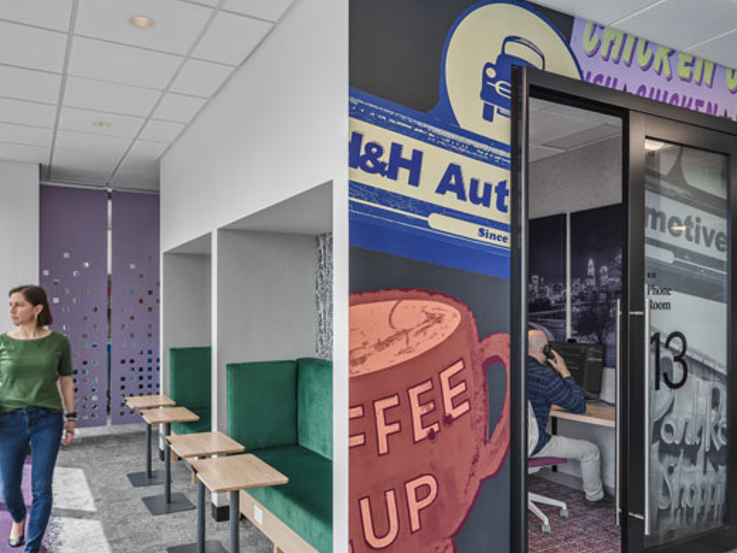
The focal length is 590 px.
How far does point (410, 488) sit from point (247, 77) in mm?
2655

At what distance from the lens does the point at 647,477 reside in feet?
10.1

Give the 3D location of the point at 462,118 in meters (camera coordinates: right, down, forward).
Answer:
(0.42, -0.72, 2.74)

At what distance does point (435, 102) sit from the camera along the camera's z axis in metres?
2.68

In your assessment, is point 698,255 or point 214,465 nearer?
point 214,465

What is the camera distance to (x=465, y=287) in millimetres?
2727

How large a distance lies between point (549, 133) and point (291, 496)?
3.38m

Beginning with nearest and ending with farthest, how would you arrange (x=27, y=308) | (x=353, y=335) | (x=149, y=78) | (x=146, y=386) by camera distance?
(x=353, y=335), (x=27, y=308), (x=149, y=78), (x=146, y=386)

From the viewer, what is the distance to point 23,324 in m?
3.10

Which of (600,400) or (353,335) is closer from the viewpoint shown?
(353,335)

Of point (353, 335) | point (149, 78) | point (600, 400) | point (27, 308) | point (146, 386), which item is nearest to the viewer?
point (353, 335)

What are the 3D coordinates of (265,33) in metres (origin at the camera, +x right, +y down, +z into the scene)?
(-0.59, -1.37, 3.38)

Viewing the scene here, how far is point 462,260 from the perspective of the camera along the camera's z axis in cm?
272

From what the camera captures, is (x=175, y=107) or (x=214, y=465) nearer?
(x=214, y=465)

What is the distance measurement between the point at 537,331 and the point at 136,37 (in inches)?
139

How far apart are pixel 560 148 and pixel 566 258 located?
3.12ft

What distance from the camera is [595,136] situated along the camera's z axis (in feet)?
15.9

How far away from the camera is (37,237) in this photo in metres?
6.15

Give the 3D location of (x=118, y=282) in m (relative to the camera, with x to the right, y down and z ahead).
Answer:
(-2.98, 0.08, 6.84)

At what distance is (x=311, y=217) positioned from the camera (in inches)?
149

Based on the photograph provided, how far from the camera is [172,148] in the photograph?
5607 mm

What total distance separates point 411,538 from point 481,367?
2.68 ft

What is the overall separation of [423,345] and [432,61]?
1.26m
